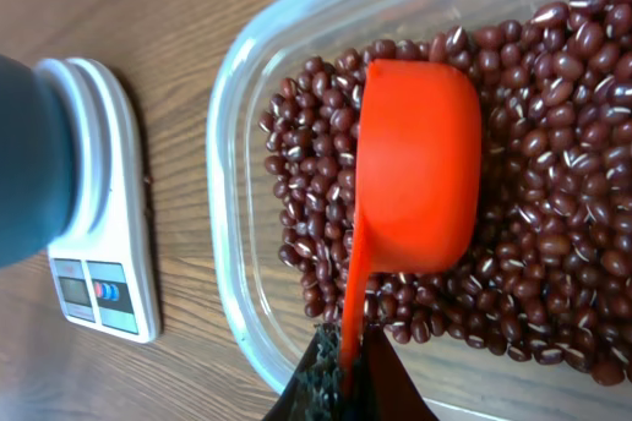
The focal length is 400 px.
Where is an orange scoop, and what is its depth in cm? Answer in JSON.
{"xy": [419, 125], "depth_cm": 9.5}
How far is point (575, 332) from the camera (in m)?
0.106
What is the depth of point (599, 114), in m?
0.099
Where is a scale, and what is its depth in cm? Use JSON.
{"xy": [98, 255], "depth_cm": 30.1}
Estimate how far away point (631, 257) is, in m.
0.098
